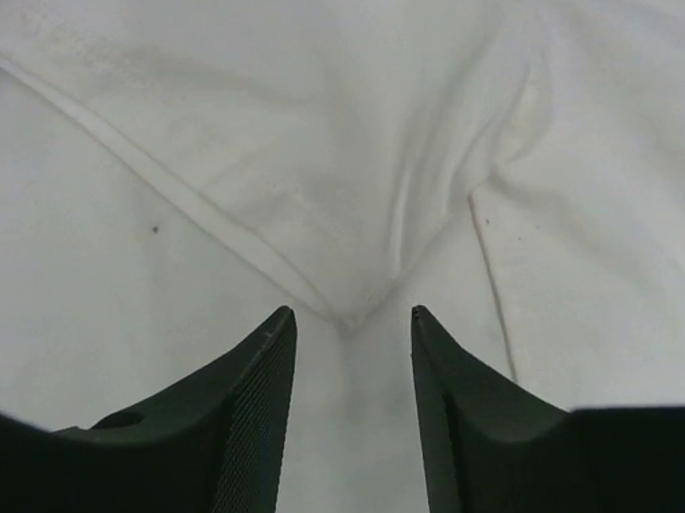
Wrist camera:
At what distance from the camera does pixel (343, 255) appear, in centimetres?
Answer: Depth: 19 cm.
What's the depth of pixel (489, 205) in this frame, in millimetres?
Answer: Depth: 194 mm.
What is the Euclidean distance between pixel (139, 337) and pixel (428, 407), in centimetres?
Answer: Just about 13 cm.
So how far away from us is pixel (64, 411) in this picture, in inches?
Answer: Depth: 8 in.
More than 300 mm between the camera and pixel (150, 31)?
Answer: No.
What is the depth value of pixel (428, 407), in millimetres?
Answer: Maybe 102 mm.
